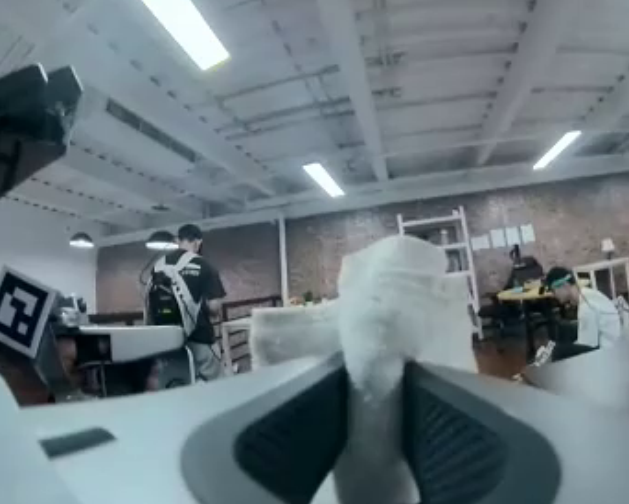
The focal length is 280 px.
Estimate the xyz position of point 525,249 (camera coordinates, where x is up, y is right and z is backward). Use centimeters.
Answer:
(-4.2, 338.2, -368.0)

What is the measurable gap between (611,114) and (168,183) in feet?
22.239

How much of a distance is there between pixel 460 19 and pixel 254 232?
4.552 metres

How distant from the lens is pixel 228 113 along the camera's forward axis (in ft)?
9.233

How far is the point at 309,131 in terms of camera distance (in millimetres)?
3294

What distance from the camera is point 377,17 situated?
61.55 inches

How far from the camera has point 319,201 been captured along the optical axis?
15.850 feet

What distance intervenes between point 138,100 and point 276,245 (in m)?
3.289

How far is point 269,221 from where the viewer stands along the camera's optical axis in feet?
16.852

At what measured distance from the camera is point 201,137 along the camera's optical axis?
290.5 cm

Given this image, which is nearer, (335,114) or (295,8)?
(295,8)

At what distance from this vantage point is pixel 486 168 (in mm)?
3634

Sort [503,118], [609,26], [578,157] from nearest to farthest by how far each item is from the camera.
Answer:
1. [609,26]
2. [503,118]
3. [578,157]

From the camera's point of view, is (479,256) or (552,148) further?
(479,256)

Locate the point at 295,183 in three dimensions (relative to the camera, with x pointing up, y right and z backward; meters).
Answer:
(1.177, -0.354, -4.726)

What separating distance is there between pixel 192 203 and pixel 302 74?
3783mm

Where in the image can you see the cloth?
[374,322]

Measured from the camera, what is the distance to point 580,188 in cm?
336.3
